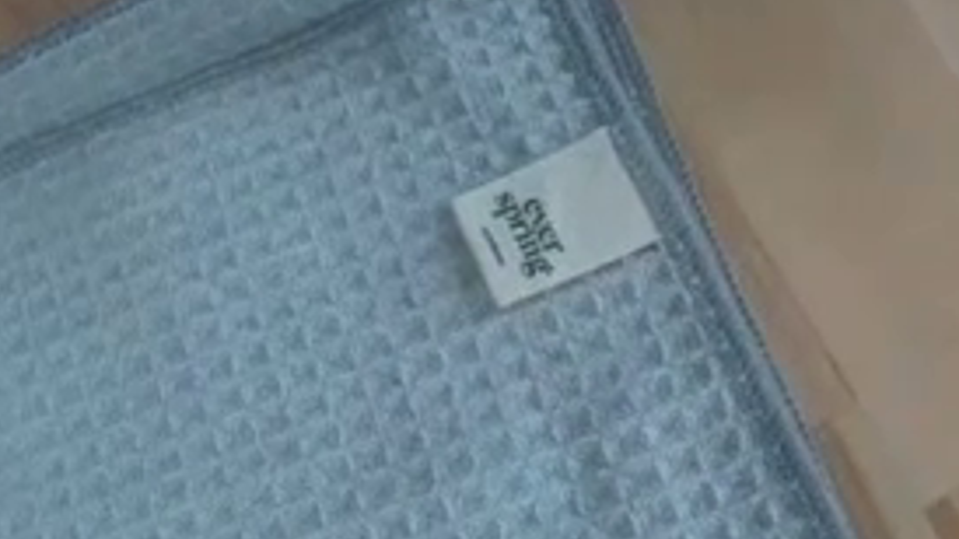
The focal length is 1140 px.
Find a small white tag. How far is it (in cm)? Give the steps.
Pixel: (554, 218)
Edge pixels: (478, 257), (633, 184)
Size in pixels = sqrt((633 - 478)^2 + (257 - 184)^2) = 171 px
Physical size ≈ 3.2 cm
Distance from the camera = focal length * physical size / size in pixels = 1140 * 3.2 / 171 = 21.3 cm
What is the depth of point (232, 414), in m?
0.217
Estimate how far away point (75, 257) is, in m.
0.231
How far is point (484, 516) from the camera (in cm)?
20.6
